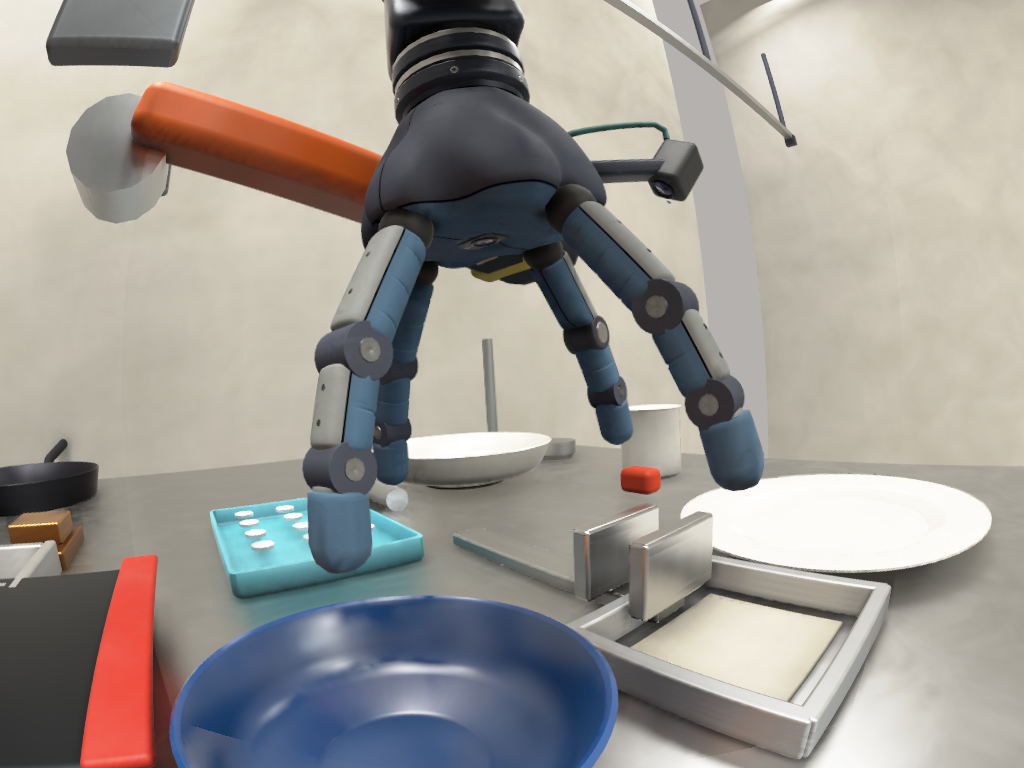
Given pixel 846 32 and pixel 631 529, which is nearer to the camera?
pixel 631 529

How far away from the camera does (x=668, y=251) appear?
2.100 metres

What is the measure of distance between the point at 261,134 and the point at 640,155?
2.139m

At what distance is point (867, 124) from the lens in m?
2.257

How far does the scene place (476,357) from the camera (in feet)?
4.777

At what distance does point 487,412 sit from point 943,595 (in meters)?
0.883

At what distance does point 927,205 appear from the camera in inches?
80.89

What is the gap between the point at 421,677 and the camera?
19.2cm

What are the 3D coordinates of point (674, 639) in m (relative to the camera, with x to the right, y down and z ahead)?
(0.085, 0.134, 0.227)

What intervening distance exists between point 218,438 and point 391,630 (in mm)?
1012

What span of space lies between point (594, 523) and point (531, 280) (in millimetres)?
173

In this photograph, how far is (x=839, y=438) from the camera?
104.19 inches

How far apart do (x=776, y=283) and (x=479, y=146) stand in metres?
3.358

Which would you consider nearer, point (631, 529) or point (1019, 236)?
point (631, 529)

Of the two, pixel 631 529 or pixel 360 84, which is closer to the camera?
pixel 631 529

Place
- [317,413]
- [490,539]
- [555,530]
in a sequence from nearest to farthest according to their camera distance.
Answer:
1. [317,413]
2. [490,539]
3. [555,530]

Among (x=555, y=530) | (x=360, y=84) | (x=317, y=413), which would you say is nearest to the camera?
(x=317, y=413)

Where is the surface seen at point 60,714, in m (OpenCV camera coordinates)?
(-0.168, 0.123, 0.100)

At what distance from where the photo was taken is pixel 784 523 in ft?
1.232

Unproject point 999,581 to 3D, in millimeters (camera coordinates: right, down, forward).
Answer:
(305, 123, 186)

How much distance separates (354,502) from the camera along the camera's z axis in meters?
0.127

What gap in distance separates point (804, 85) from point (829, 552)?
11.683 ft

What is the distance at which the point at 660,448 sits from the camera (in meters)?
0.624
